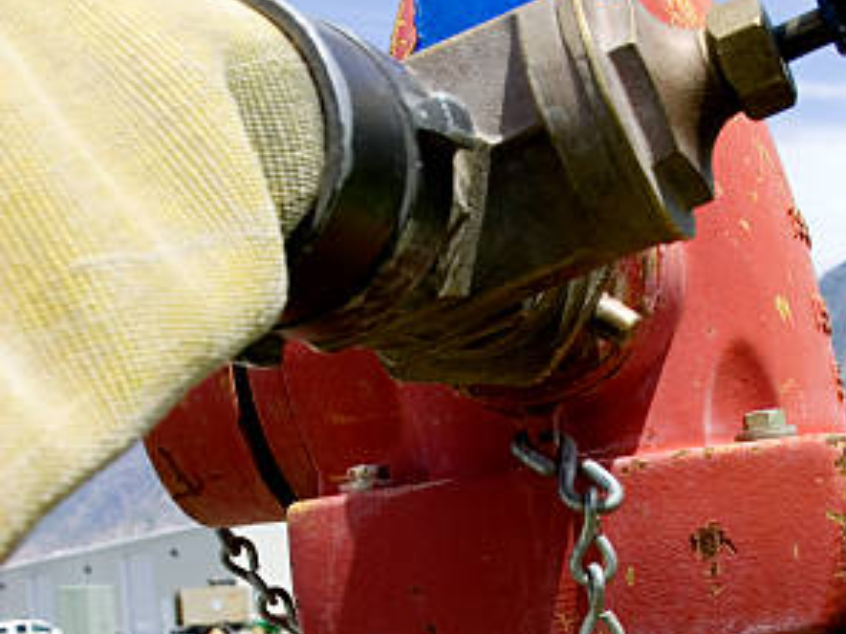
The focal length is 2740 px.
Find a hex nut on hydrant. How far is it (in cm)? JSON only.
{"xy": [749, 55], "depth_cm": 109.4}
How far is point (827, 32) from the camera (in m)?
1.12
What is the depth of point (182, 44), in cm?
96.0
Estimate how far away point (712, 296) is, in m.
1.33
